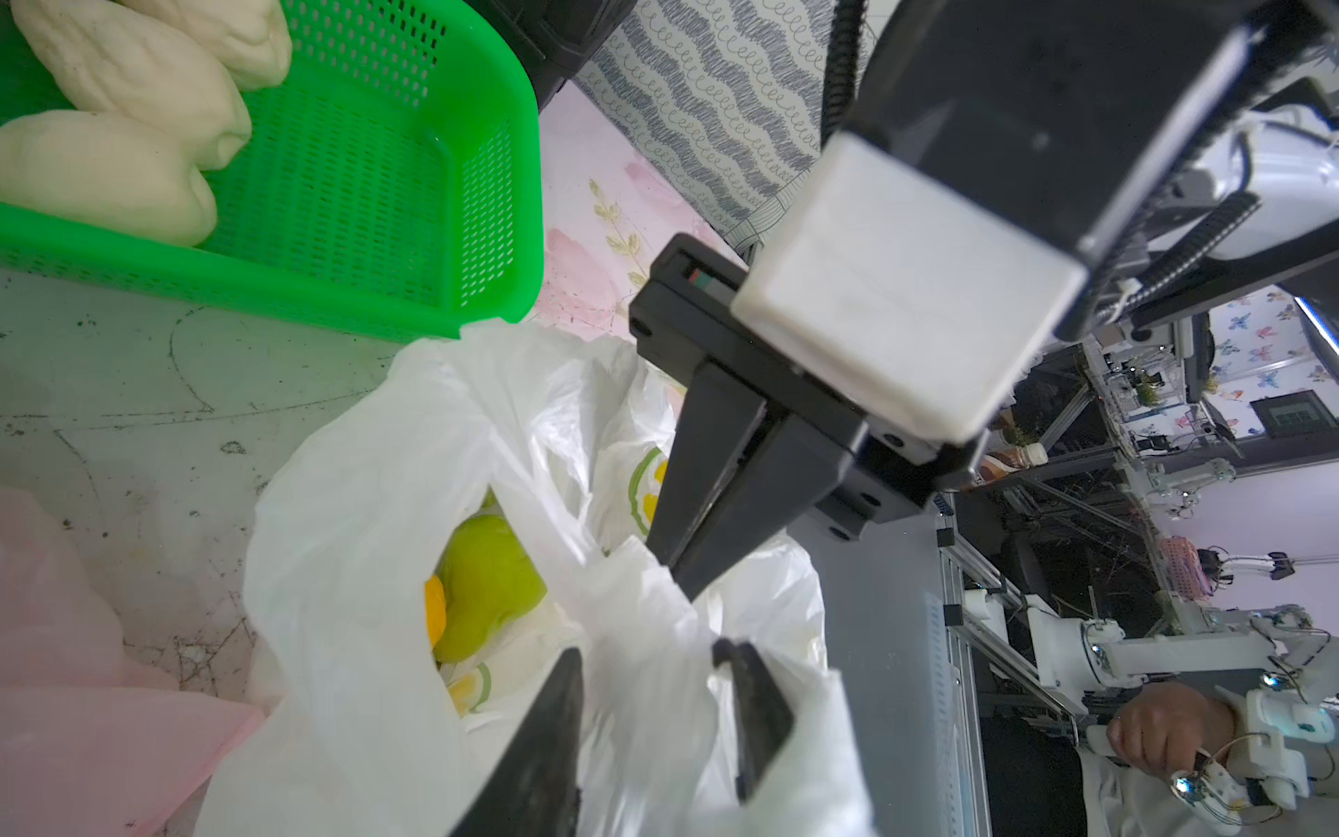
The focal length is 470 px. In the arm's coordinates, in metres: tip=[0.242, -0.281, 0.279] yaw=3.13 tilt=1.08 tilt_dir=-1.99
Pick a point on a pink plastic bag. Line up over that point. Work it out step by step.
Pink plastic bag: pixel (114, 742)
Where the gripper would land: (659, 672)
Error right in the image ~ -0.109 m
Error up in the image ~ -0.028 m
Image right, in the arm's axes = (cos(yaw), sin(yaw)) = (cos(3.13), sin(3.13)) = (-1.000, 0.012)
Image up, in the arm's axes = (-sin(yaw), cos(yaw)) = (-0.012, -1.000)
Move = error right * image right + error up * image up = -0.109 * (-1.000, 0.012) + (-0.028) * (-0.012, -1.000) = (0.109, 0.027) m
New position = tip + move = (0.242, -0.281) + (0.109, 0.027) = (0.351, -0.254) m
Length of the move = sqrt(0.109**2 + 0.027**2) = 0.112 m
Already lined up (within 0.02 m)? 0.112 >= 0.02, so no
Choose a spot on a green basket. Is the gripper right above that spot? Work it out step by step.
Green basket: pixel (379, 234)
Where the gripper would land: (659, 672)
Error right in the image ~ -0.077 m
Error up in the image ~ 0.274 m
Image right, in the arm's axes = (cos(yaw), sin(yaw)) = (cos(3.13), sin(3.13)) = (-1.000, 0.012)
Image up, in the arm's axes = (-sin(yaw), cos(yaw)) = (-0.012, -1.000)
Move = error right * image right + error up * image up = -0.077 * (-1.000, 0.012) + 0.274 * (-0.012, -1.000) = (0.074, -0.275) m
New position = tip + move = (0.242, -0.281) + (0.074, -0.275) = (0.316, -0.556) m
Length of the move = sqrt(0.074**2 + (-0.275)**2) = 0.285 m
Lined up (within 0.02 m)? 0.285 >= 0.02, so no
